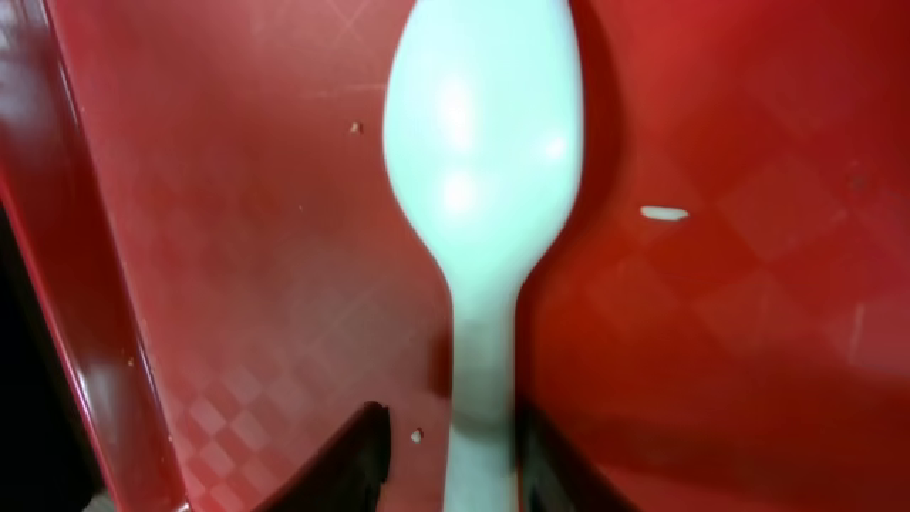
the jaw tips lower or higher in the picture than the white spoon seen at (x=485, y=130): Lower.
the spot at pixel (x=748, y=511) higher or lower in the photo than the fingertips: Lower.
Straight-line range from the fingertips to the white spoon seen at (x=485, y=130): 0.060 metres.
